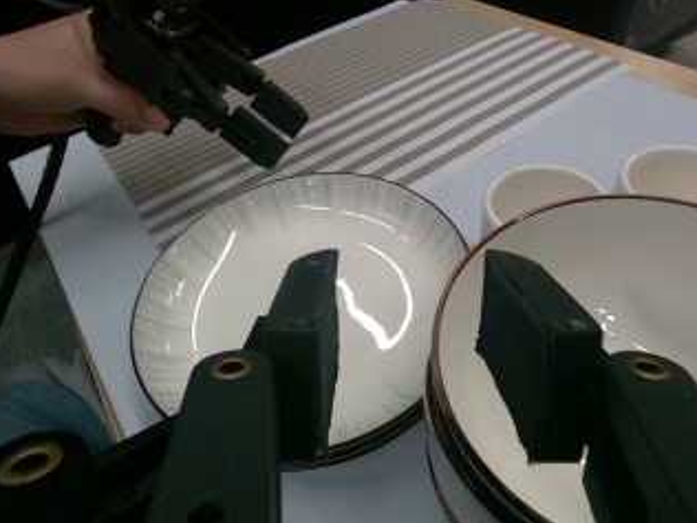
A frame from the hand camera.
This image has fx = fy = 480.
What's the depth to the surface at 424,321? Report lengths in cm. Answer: 26.4 cm
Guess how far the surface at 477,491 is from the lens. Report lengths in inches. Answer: 4.8 in
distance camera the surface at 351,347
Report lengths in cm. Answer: 27.0 cm
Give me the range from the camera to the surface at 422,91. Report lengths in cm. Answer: 46.4 cm
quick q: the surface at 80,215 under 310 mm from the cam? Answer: no
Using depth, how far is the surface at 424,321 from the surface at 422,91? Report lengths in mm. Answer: 283 mm
